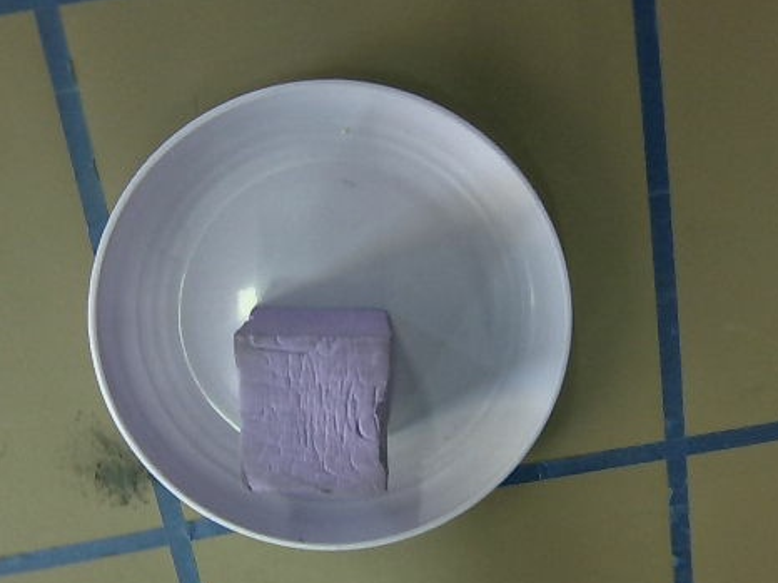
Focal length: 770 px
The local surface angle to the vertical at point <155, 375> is 55 deg.
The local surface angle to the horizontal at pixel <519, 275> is 38 deg.
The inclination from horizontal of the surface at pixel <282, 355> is 9 deg.
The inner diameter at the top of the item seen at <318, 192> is 187 mm.
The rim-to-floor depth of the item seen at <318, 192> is 23 mm.
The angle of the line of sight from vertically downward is 11 deg.
